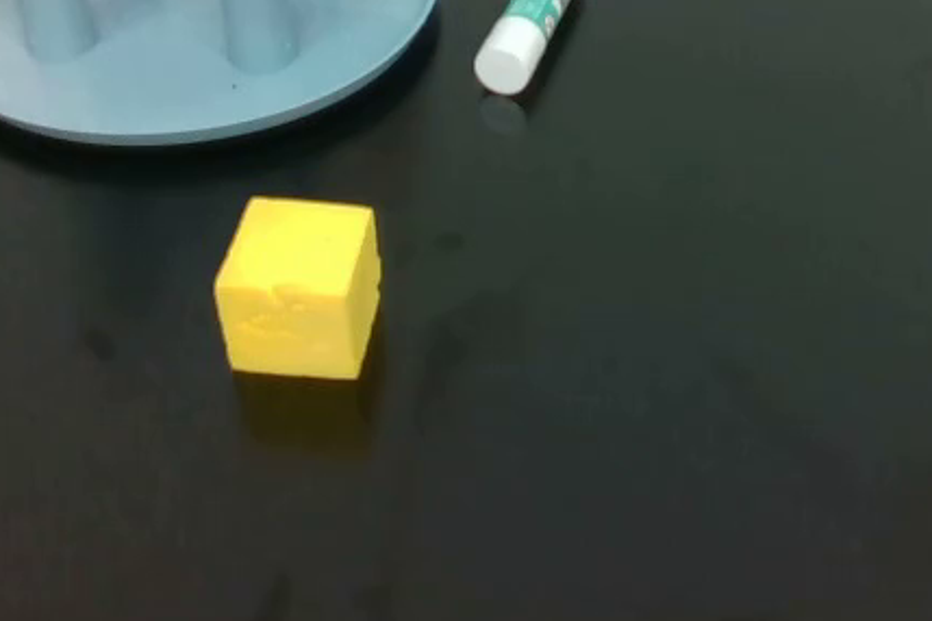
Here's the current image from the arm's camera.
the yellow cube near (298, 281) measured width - 4 cm
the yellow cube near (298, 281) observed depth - 33 cm
